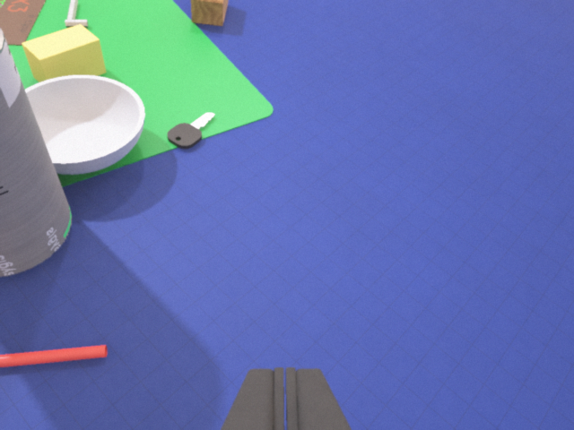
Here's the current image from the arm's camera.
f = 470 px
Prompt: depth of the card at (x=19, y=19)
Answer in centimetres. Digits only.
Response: 40.5

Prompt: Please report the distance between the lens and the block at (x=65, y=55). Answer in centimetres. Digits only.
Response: 33.9

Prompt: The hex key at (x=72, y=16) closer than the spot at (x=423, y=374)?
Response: no

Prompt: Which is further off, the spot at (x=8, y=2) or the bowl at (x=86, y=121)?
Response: spot at (x=8, y=2)

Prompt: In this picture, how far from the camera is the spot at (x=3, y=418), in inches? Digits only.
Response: 8.3

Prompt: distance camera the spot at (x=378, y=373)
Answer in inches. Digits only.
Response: 9.6

